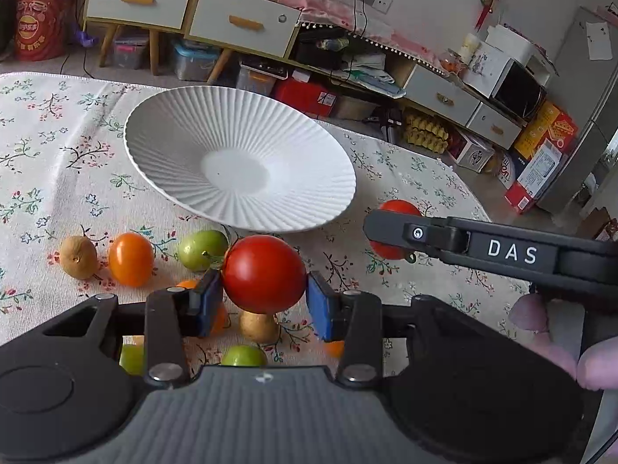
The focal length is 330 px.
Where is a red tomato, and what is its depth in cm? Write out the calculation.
Pixel: (264, 276)
Opposite edges: (222, 274), (306, 274)
Span in the image = 306 - 222 = 84 px
Actual span ≈ 3.6 cm
Distance from the camera = focal length × actual span / span in the image = 330 × 3.6 / 84 = 14.1 cm
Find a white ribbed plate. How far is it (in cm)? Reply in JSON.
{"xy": [235, 156], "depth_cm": 31.8}
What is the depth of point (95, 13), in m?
0.89
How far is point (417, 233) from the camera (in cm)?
12.7
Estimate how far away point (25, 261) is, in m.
0.17
